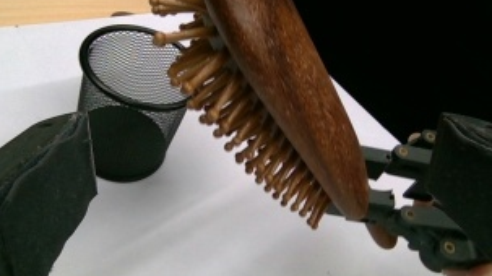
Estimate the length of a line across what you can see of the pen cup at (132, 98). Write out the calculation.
Real size ~ 12.8 cm
Opposite edges: (132, 25), (132, 181)
Size in pixels = 181 - 25 = 156 px
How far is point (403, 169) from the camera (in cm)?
20.9
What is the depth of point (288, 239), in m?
0.331
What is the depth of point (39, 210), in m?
0.069
